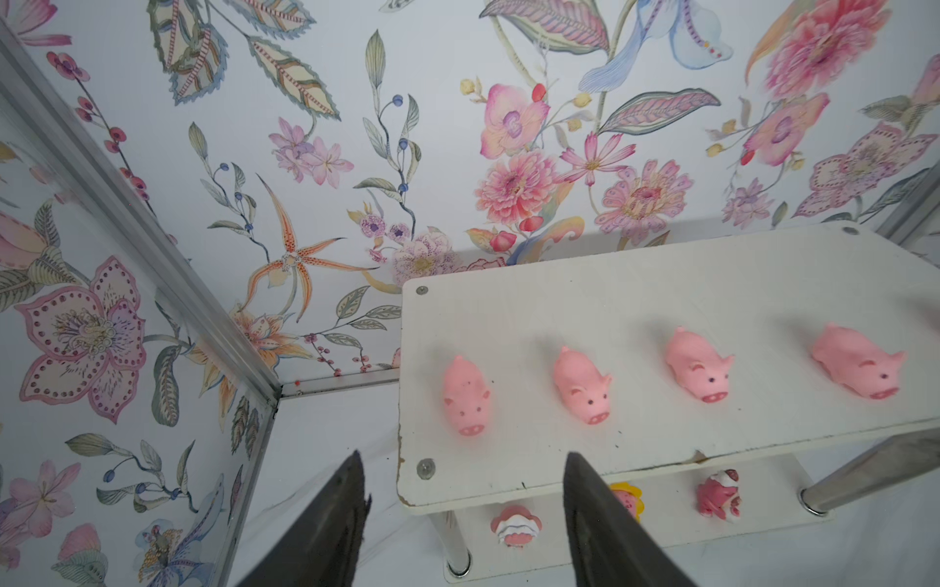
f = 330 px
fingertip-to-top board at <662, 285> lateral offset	right by 188 millimeters
